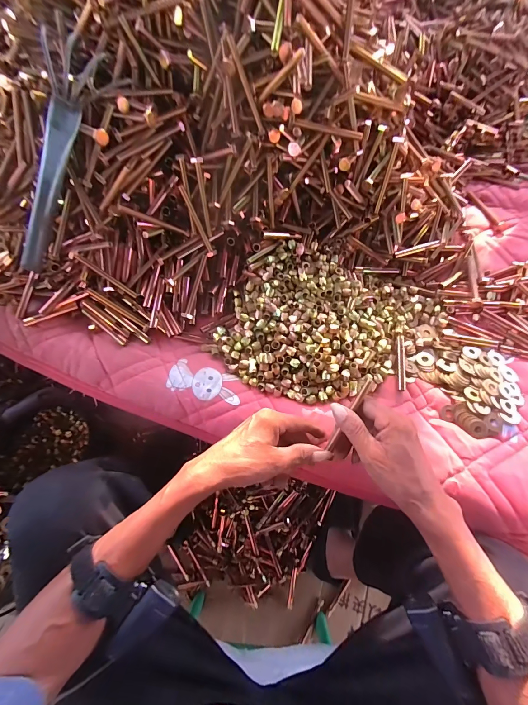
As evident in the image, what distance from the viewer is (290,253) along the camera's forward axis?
0.506m

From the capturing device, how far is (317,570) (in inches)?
26.49

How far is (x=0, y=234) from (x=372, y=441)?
64.2 cm

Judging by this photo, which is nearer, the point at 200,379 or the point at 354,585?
the point at 200,379

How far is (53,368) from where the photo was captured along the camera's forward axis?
0.466 metres

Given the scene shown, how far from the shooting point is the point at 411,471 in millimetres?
295

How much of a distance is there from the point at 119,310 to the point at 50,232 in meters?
0.141

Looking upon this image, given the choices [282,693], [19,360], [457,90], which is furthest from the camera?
[457,90]

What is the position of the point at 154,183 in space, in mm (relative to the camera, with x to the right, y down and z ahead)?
(-160, -247, 441)

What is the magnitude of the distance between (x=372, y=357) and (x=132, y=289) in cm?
37.8

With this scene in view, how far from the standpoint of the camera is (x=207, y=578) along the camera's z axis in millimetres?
706

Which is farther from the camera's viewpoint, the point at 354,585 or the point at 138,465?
the point at 138,465

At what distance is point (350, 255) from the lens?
0.525 m

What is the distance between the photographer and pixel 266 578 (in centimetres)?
68.0

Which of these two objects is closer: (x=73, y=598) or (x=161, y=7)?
(x=73, y=598)

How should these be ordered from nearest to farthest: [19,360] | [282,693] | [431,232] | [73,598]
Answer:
[73,598] → [282,693] → [19,360] → [431,232]

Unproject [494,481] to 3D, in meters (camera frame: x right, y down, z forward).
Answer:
(0.291, 0.163, 0.381)

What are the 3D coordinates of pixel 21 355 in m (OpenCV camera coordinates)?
(-0.378, 0.005, 0.472)

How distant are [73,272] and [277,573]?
0.737 m

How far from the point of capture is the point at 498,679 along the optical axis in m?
0.253

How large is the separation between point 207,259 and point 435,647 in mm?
535

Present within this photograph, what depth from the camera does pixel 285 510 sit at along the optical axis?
0.697 meters

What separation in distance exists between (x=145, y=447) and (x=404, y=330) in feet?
2.394
